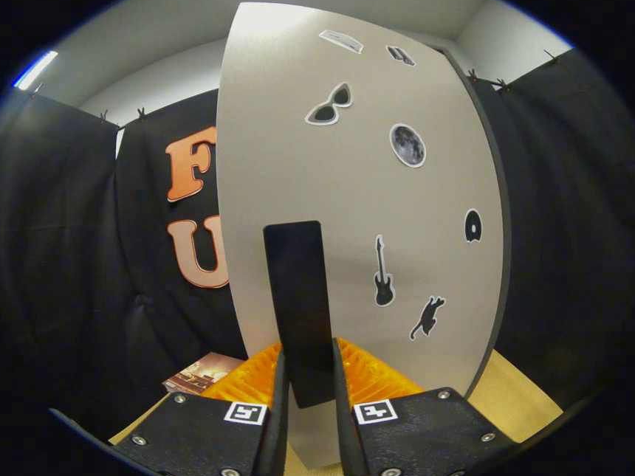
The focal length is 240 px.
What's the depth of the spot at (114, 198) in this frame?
Close to 84.8 cm.

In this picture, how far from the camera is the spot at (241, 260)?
I'd estimate 14.6 cm.

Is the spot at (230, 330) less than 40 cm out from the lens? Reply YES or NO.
NO

